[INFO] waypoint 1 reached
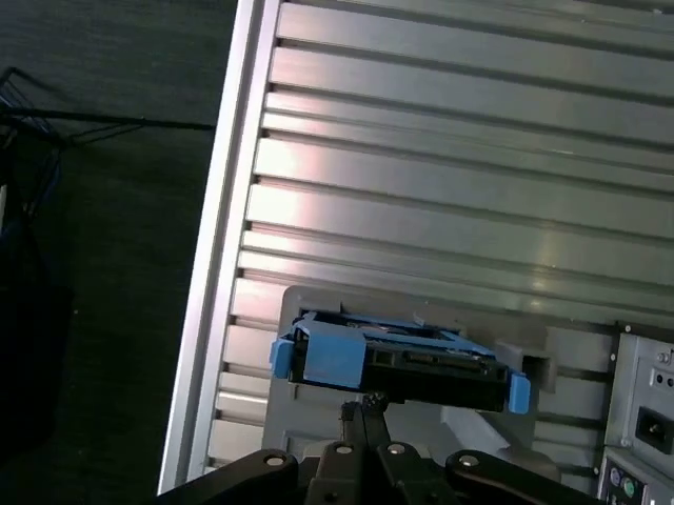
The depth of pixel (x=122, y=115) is 119.0 centimetres.
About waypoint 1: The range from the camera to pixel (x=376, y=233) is 34.7 centimetres.
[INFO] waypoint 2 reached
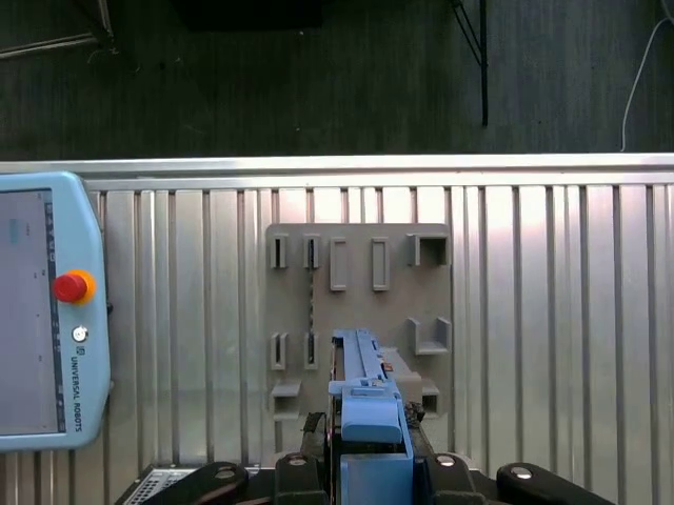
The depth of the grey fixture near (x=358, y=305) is 46.8 centimetres.
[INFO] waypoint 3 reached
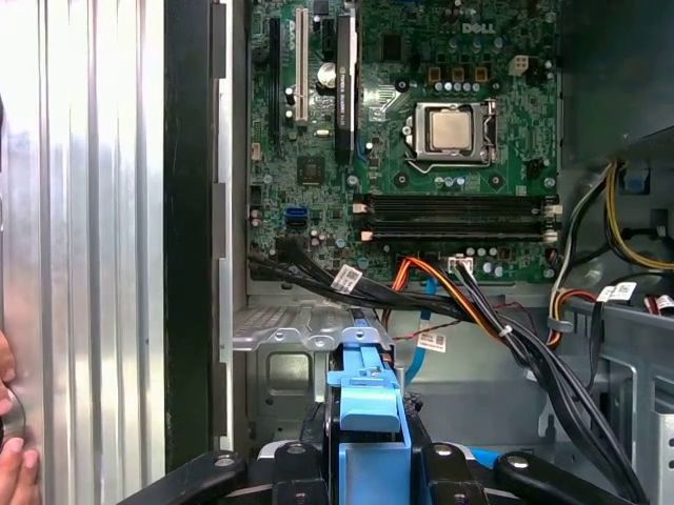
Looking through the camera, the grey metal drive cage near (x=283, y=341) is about 18.6 centimetres away.
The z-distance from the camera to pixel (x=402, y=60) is 32.7 centimetres.
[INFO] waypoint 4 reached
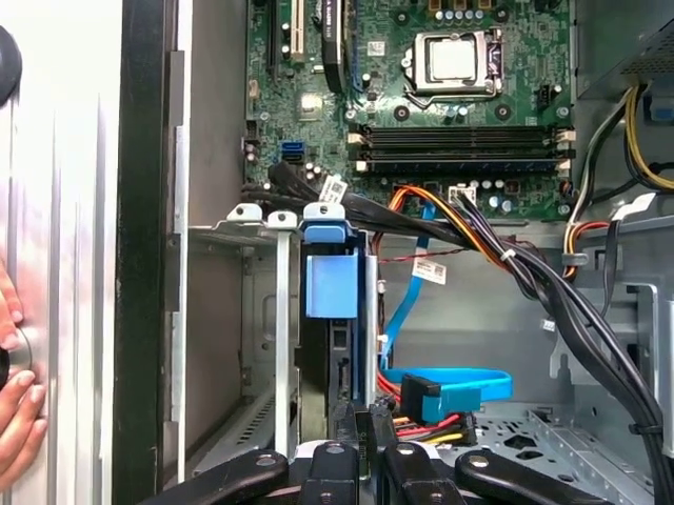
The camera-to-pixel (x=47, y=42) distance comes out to 35.6 centimetres.
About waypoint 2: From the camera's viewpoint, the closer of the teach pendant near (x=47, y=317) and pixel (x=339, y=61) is the teach pendant near (x=47, y=317).
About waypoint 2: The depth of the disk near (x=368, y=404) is 13.2 centimetres.
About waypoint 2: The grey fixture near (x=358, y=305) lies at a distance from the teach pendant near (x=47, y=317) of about 33.2 centimetres.
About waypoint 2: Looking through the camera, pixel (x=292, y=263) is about 46.6 centimetres away.
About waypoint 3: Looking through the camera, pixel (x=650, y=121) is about 24.5 centimetres away.
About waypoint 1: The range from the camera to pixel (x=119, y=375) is 115.9 centimetres.
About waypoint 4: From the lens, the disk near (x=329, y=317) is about 17.5 centimetres away.
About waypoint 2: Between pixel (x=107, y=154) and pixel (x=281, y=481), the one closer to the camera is pixel (x=281, y=481).
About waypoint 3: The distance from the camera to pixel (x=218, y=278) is 17.7 centimetres.
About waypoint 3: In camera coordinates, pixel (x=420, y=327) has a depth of 28.8 centimetres.
